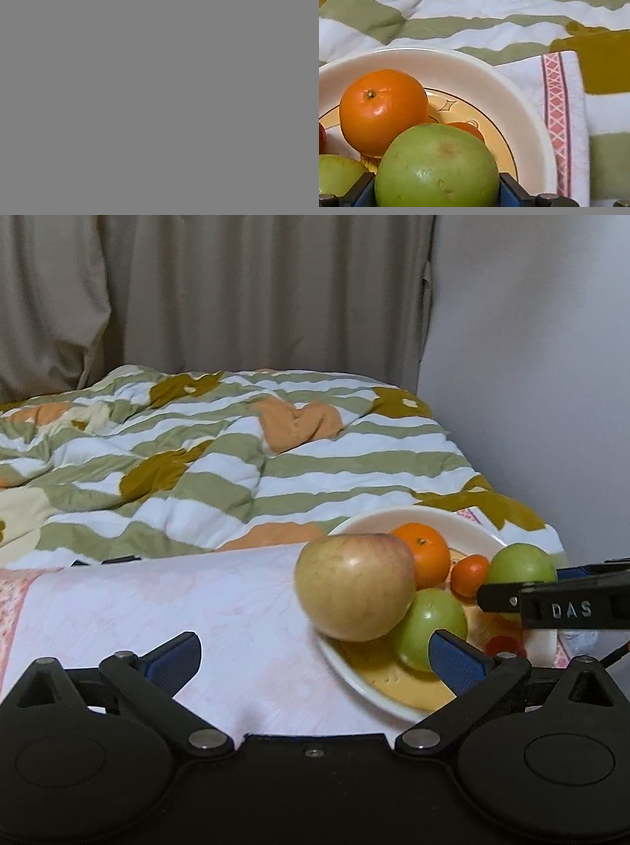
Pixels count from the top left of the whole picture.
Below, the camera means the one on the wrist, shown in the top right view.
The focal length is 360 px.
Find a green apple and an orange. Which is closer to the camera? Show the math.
Green apple: at (436, 183), depth ≈ 11.3 cm
Orange: at (383, 110), depth ≈ 21.0 cm
Compare the depths: 11.3 < 21.0
Answer: green apple
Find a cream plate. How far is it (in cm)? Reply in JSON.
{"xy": [513, 120], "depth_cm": 22.2}
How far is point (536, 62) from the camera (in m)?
0.30
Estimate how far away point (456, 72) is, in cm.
25.1
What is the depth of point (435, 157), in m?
0.12
